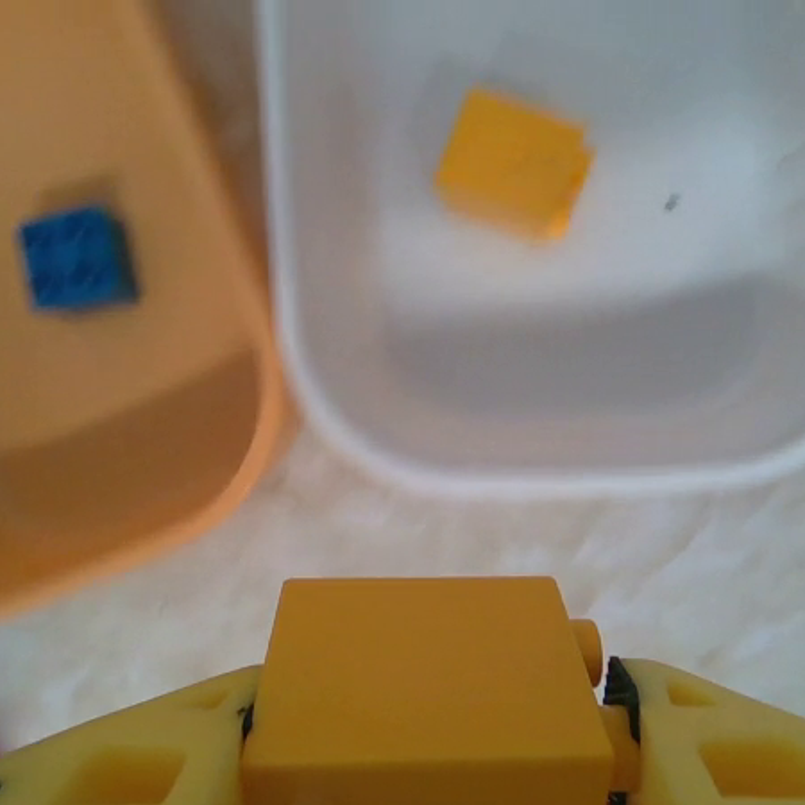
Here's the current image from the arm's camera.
**Question:** If a gripper meant to grasp the rightmost of the blue block at pixel (76,251) or the yellow square brick at pixel (514,170) in the image slipped onto the other one, which did it end up grasping?
**Answer:** The blue block.

**Question:** Which side of the blue block at pixel (76,251), left or right as the camera sees it, would you poke so that it slides farther from the yellow square brick at pixel (514,170)?
**Answer:** Right.

**Question:** Gust hitting the orange tub at pixel (49,448) on its outward-facing side: would it move left or right in the photo?
**Answer:** Right.

